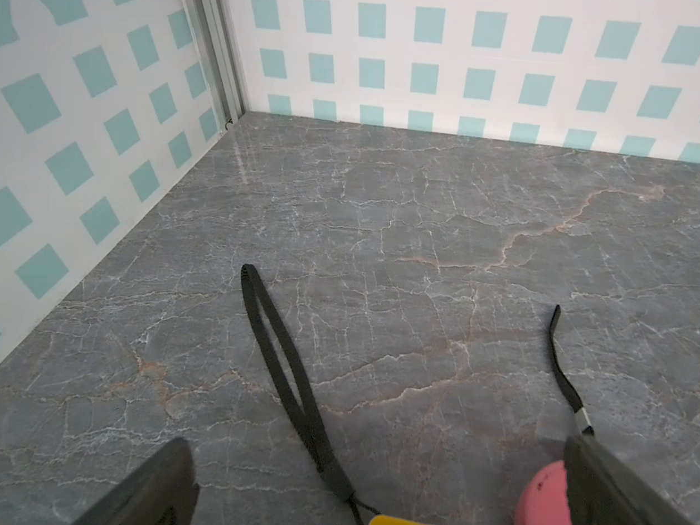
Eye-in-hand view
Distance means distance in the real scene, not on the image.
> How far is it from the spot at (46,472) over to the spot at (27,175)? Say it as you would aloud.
one hundred ninety-two millimetres
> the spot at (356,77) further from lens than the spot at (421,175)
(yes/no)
yes
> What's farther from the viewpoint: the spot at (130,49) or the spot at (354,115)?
the spot at (354,115)
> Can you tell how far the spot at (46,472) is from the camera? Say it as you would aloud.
one hundred eighty-nine millimetres
